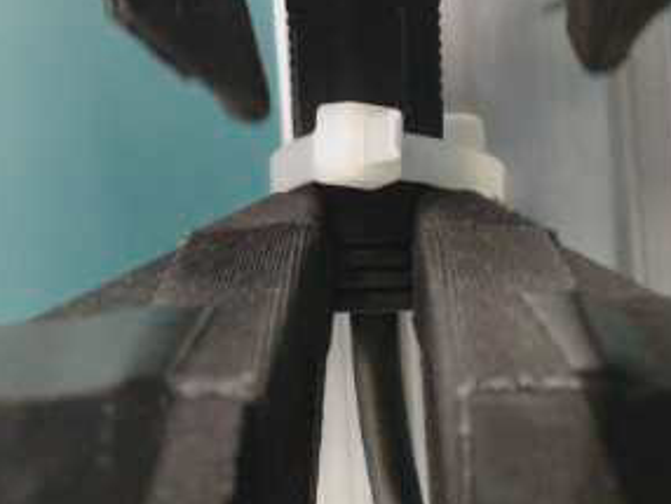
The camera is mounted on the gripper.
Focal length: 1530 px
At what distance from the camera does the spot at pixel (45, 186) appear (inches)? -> 8.7in
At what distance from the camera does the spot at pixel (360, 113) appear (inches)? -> 6.1in
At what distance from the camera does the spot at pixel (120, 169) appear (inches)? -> 8.7in
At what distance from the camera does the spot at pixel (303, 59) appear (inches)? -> 6.1in
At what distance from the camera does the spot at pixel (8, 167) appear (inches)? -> 8.7in
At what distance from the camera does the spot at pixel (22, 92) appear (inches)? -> 8.7in
